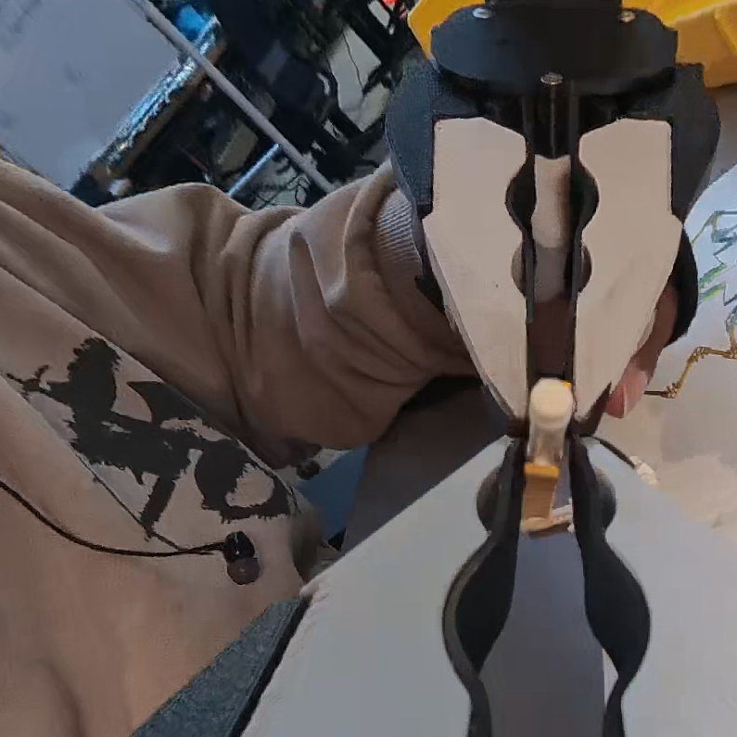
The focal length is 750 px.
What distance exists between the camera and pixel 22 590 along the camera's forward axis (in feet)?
0.958

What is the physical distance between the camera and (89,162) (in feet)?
11.685

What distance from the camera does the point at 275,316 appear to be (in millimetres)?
437

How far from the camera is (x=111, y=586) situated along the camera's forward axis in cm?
30.6

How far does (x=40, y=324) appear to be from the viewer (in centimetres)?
39.3

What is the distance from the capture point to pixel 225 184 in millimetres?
3936

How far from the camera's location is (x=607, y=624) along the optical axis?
10.0 cm
